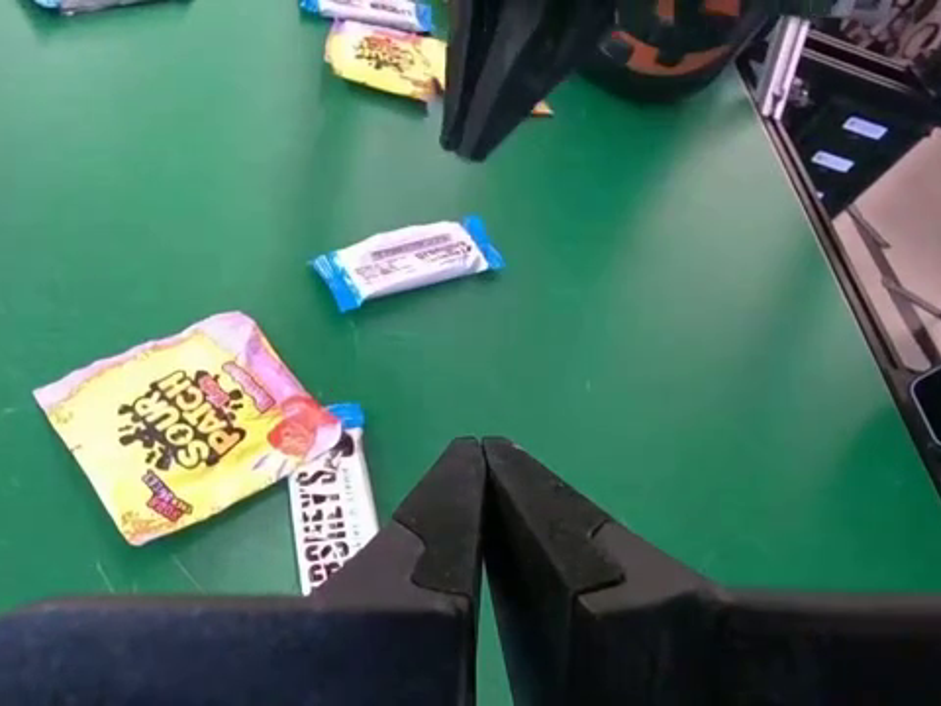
Input: How far off is the white-blue wrapped bar seen at [326, 514] from the yellow wrapped candy packet seen at [179, 420] (centimetres)? Leave out the unit.
Output: 6.0
Input: Does the yellow wrapped candy packet seen at [179, 420] measure less than 20 centimeters from side to side? Return a boolean.
Output: True
Input: What distance separates the yellow wrapped candy packet seen at [179, 420] from the camera (centimetres)? Leave out the unit.
Output: 21.8
